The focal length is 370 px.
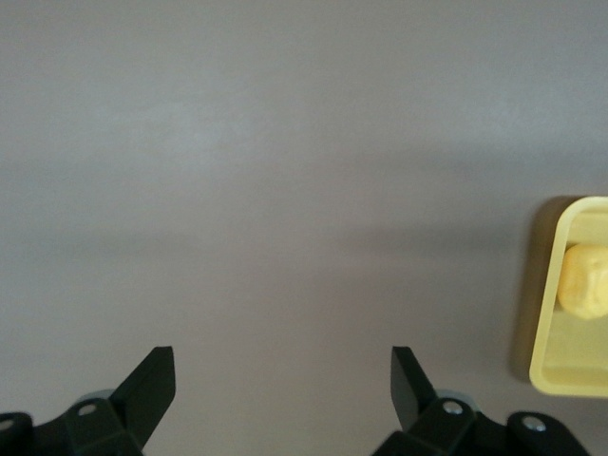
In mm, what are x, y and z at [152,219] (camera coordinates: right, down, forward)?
(-200, -16, 475)

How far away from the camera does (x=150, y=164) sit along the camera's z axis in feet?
1.51

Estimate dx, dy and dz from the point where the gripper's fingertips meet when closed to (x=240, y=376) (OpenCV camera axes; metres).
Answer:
(-0.083, 0.141, 0.352)

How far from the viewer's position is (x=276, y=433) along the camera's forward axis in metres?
0.53

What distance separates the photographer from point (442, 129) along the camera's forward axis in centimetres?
43.2

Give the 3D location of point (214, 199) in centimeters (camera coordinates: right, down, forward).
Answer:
(-11.7, -4.1, 46.6)

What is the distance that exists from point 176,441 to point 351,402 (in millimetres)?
270

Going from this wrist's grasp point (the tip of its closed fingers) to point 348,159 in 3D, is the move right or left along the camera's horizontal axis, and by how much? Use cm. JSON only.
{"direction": "right", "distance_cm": 6.0}

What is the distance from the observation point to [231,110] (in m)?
0.44

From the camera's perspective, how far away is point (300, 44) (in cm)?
42.2

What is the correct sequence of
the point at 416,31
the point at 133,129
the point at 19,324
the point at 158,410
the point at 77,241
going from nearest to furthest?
the point at 158,410 → the point at 416,31 → the point at 133,129 → the point at 77,241 → the point at 19,324

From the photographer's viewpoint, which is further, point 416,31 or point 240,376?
point 240,376

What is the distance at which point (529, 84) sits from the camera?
0.42 meters

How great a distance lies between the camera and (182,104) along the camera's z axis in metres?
0.44

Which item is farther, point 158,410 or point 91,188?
point 91,188

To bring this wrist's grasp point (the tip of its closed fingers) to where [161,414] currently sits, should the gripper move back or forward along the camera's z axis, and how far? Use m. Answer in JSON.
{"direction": "back", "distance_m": 0.025}

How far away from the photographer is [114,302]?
50.3 centimetres

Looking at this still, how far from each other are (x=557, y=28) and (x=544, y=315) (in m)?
0.34

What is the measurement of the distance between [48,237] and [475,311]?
572mm

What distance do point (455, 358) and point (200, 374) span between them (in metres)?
0.35

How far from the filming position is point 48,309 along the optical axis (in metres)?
0.51

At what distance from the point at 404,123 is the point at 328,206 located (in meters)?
0.13

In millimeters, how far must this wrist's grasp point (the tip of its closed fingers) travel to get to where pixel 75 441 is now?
89

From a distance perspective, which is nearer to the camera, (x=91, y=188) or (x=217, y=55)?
(x=217, y=55)

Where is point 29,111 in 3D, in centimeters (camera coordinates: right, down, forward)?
(-34.3, -14.9, 45.1)

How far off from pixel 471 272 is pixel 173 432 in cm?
48.4

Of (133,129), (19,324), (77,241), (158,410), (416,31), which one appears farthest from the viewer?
(19,324)
